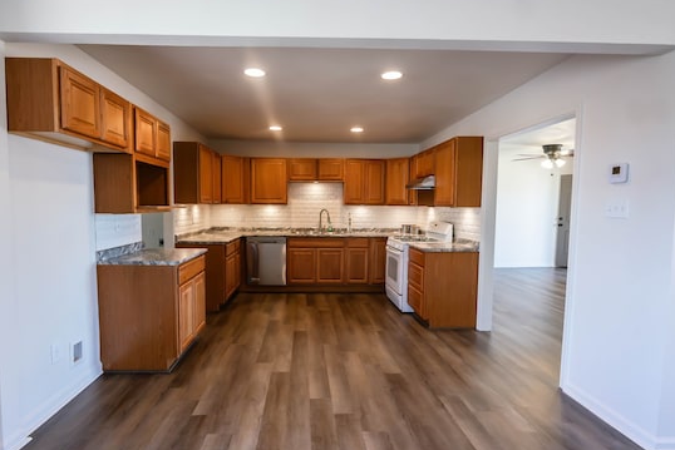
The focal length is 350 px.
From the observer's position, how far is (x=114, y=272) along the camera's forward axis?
266cm

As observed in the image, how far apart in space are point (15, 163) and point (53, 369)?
1321mm

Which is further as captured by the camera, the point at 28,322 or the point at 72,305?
the point at 72,305

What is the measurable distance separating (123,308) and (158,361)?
1.66ft

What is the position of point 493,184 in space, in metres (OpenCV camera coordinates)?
(1.67, -0.43, 3.86)

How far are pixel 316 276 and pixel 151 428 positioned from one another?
3452 mm

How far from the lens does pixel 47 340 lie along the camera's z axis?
212cm

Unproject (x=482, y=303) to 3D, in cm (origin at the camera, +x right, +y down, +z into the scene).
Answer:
(159, 88, 394)

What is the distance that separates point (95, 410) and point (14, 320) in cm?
82

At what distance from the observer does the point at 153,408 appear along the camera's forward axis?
7.40 feet

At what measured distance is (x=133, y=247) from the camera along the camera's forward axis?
3.15 m

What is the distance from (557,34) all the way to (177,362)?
3449 mm

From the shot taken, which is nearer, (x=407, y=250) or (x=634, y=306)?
(x=634, y=306)

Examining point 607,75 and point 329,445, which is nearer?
point 329,445

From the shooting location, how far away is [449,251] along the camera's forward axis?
3.90m

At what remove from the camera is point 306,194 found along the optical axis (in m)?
5.99

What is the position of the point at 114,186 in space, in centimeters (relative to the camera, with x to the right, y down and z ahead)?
(-169, -29, 257)

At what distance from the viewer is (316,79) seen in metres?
2.93

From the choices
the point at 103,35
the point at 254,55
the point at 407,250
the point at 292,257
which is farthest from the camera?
the point at 292,257

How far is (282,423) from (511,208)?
6.85 meters

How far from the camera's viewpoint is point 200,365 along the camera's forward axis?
2.89m

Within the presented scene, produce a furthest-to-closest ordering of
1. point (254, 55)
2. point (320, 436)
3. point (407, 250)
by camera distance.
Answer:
1. point (407, 250)
2. point (254, 55)
3. point (320, 436)

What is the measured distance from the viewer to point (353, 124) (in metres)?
4.58
